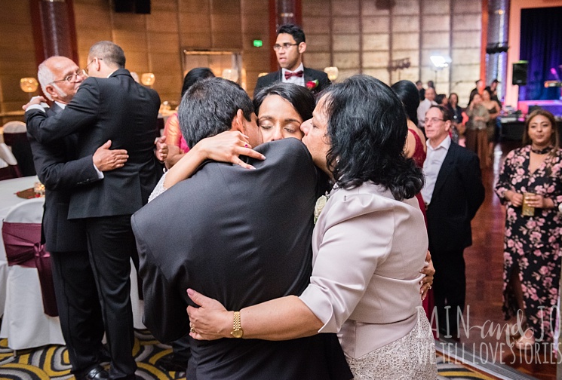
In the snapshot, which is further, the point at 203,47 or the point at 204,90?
the point at 203,47

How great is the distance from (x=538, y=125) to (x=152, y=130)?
92.1 inches

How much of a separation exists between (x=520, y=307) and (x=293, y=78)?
2.13 m

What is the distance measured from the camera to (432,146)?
11.2 feet

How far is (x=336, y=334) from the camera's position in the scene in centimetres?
144

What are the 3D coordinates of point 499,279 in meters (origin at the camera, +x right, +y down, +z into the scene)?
(1.78, 0.73, 4.19)

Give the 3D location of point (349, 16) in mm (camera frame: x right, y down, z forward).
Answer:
(1873, -4742, 14052)

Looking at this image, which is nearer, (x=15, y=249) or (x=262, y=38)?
(x=15, y=249)

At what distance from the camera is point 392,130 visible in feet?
4.22

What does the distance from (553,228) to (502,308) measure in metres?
0.70

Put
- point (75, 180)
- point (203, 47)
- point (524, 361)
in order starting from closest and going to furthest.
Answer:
point (75, 180)
point (524, 361)
point (203, 47)

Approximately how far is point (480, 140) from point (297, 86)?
8.32 metres

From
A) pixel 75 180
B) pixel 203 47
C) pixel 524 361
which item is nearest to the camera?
pixel 75 180

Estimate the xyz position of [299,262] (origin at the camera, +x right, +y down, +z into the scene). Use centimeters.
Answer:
(5, 17, 126)

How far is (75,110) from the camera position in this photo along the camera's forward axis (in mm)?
2444

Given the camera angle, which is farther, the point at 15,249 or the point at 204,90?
the point at 15,249

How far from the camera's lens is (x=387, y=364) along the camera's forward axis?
138cm

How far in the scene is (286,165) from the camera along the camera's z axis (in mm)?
1191

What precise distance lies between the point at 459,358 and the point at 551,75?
1683 centimetres

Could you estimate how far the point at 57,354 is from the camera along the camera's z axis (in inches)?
124

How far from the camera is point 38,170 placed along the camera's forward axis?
2614 millimetres

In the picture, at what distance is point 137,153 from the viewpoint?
106 inches

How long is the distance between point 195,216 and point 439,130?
99.5 inches
